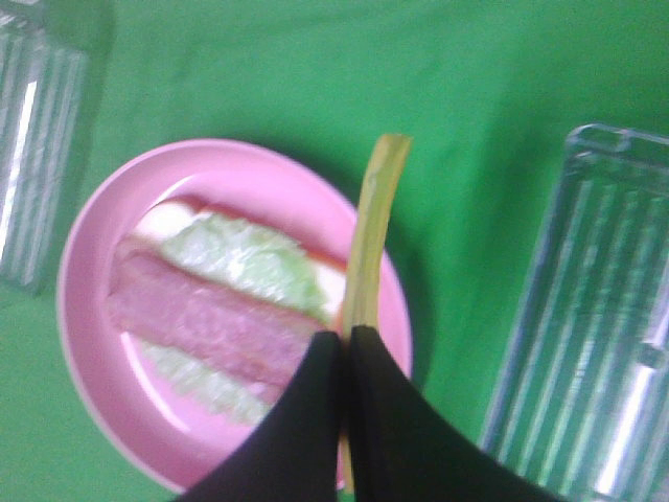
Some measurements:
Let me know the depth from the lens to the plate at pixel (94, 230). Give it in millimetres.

309 mm

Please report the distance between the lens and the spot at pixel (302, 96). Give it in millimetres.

296 mm

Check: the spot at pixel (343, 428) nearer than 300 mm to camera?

yes

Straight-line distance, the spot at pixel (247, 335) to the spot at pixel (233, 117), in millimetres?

126 mm

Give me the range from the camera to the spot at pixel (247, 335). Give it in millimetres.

277 mm

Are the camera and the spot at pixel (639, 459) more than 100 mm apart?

yes

